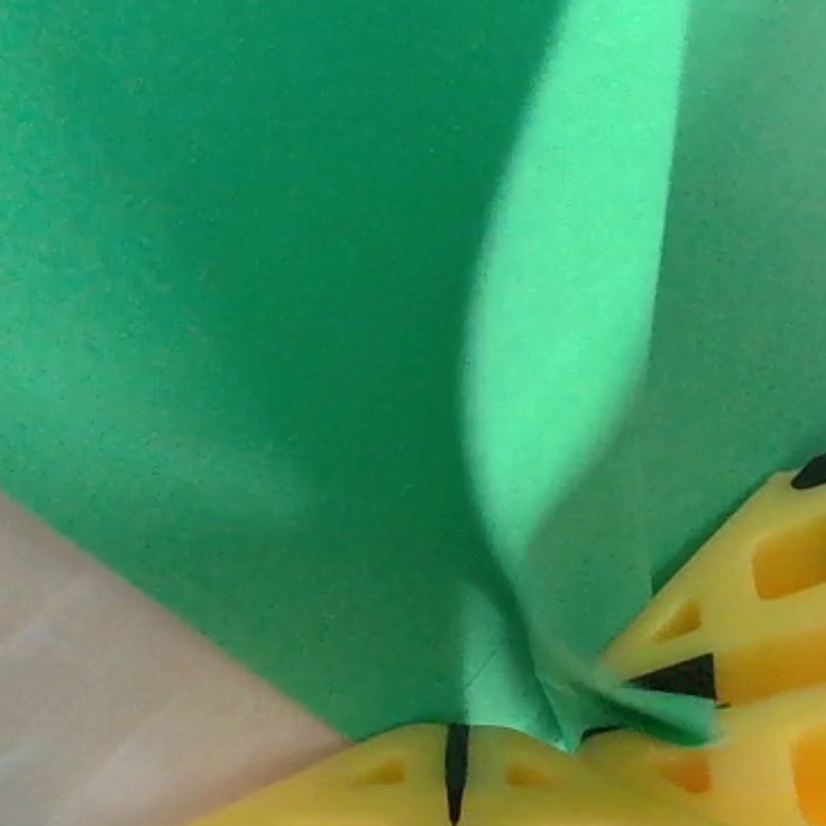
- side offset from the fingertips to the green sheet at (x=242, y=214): Left: 1.5 cm
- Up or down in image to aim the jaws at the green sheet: Up
